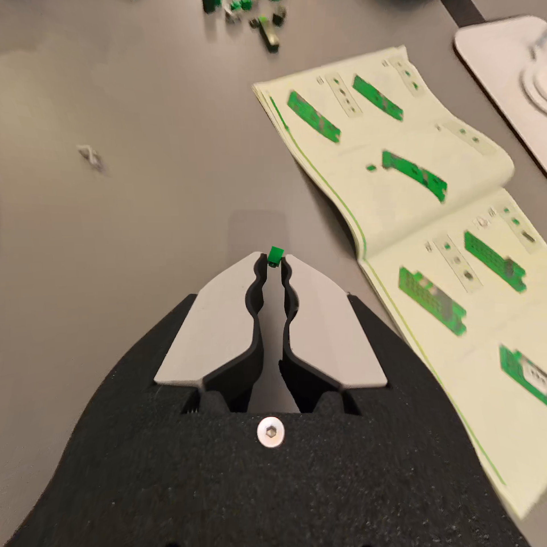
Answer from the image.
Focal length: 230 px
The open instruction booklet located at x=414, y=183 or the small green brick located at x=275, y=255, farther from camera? The open instruction booklet.
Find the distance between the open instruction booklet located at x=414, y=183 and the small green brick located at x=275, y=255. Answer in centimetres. ~14.6 cm.
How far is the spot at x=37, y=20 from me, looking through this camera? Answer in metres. ~0.202 m.
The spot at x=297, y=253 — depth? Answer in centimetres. ~18.3 cm.
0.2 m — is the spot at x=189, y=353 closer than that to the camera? Yes.
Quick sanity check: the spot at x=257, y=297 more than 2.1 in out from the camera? Yes.
